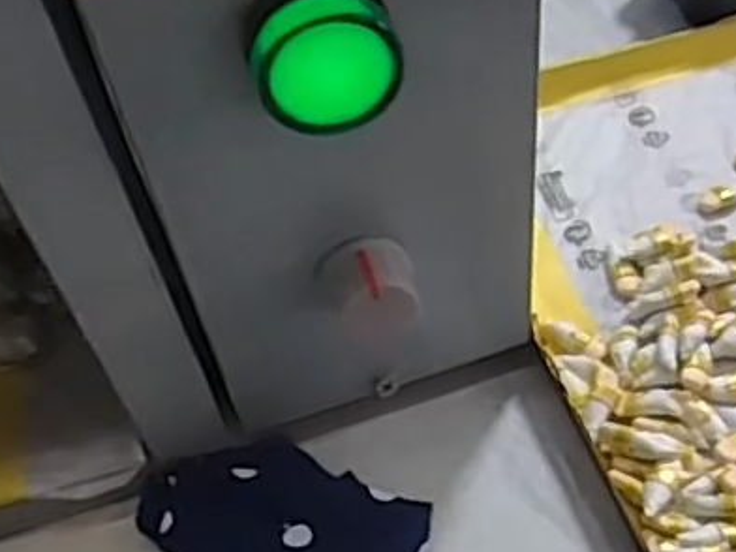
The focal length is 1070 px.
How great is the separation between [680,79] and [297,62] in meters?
0.228

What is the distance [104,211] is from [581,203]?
0.178 m

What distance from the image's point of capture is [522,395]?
316mm

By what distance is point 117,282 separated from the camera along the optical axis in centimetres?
24.4

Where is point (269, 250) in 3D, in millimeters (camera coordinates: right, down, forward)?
(-22, -5, 254)

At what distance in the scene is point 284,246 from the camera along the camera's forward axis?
0.839 ft

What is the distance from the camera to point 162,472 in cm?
30.0

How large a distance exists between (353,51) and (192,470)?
144 millimetres

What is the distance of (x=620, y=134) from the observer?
0.374 m

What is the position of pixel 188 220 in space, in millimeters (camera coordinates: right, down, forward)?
(-38, -11, 239)

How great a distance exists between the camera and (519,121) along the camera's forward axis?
246 millimetres

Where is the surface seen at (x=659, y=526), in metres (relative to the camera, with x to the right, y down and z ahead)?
(0.078, 0.067, 0.275)

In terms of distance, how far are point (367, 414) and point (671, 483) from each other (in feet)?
0.287

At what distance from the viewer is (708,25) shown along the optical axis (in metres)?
0.392

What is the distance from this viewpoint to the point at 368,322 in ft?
0.837

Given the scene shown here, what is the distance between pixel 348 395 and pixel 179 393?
1.87 inches

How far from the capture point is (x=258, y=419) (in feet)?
0.969

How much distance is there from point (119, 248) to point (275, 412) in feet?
0.256
